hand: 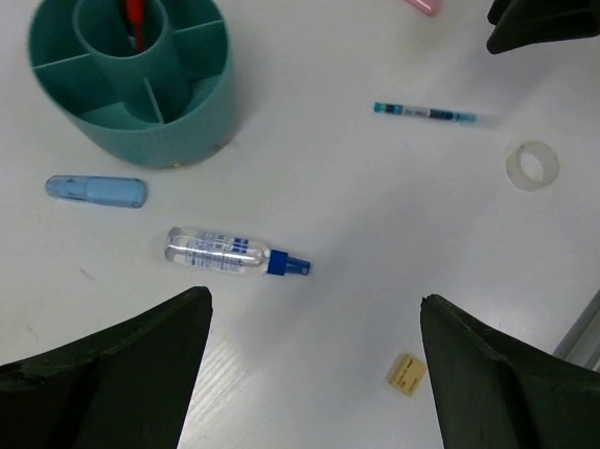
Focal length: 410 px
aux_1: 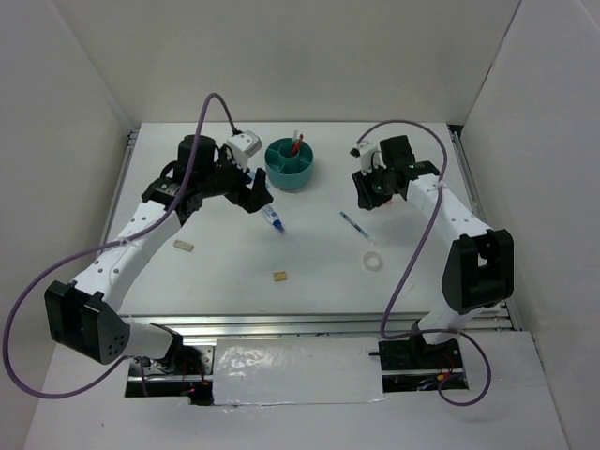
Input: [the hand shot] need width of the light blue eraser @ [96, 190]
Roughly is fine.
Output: 1 inch.
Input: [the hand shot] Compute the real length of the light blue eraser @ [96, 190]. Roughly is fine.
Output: 3 inches.
